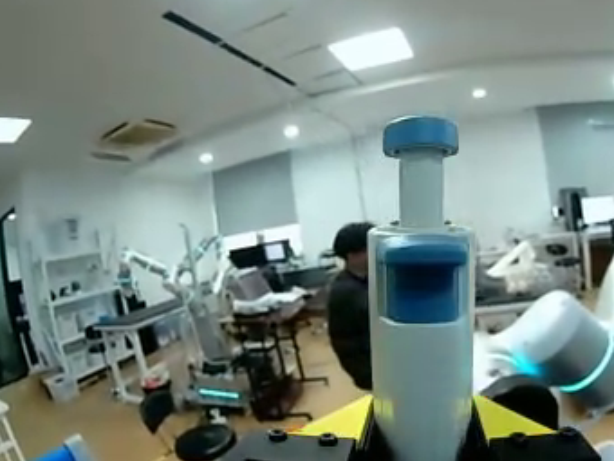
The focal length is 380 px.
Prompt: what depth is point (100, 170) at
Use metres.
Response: 4.73m.

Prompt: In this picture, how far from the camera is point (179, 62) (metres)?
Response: 2.68m.

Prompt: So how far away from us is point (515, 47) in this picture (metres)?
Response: 2.87m.

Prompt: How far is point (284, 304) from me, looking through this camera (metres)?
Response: 2.42m.

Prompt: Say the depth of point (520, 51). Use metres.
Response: 2.94m.

